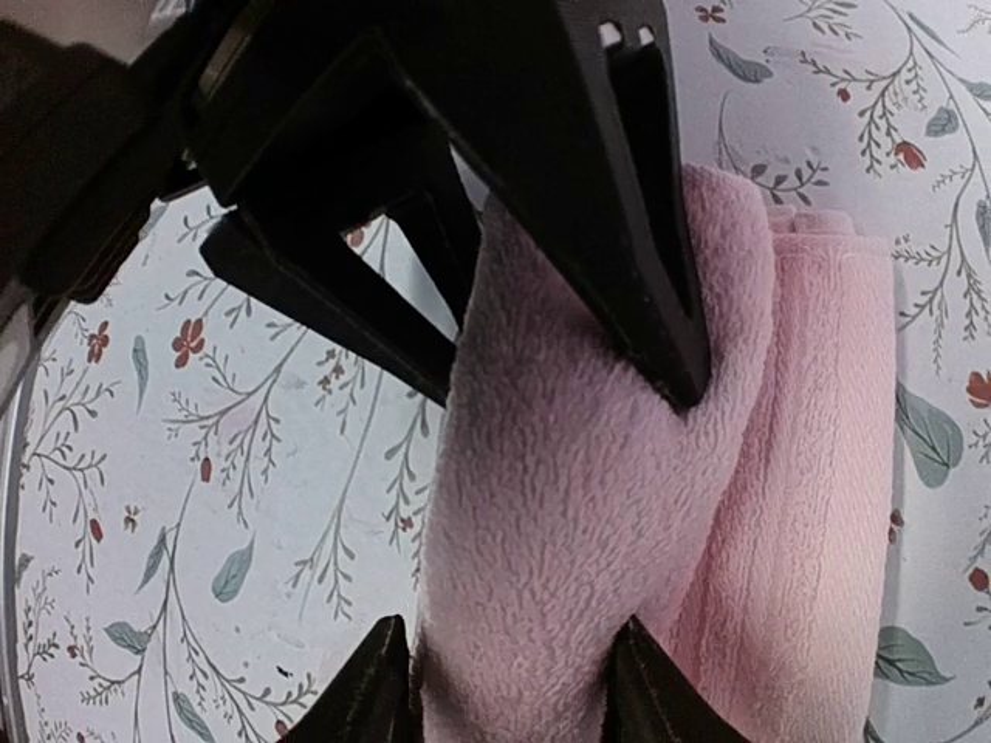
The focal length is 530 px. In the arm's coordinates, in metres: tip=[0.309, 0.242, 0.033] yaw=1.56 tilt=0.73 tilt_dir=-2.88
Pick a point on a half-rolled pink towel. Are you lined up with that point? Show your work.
Half-rolled pink towel: at (576, 494)
Going straight down, the gripper lands at: (504, 637)
Error right in the picture ≈ 0.016 m
Error up in the picture ≈ 0.028 m
Picture right, in the arm's axes = (cos(yaw), sin(yaw)) = (cos(1.56), sin(1.56)) = (0.011, 1.000)
Picture up, in the arm's axes = (-sin(yaw), cos(yaw)) = (-1.000, 0.011)
Move = error right × picture right + error up × picture up = 0.016 × (0.011, 1.000) + 0.028 × (-1.000, 0.011) = (-0.028, 0.016) m
Goal = tip + move = (0.309, 0.242) + (-0.028, 0.016) = (0.281, 0.258) m
Distance to move = √((-0.028)² + 0.016²) = 0.032 m
Lined up (within 0.02 m)? 0.032 ≥ 0.02, so no
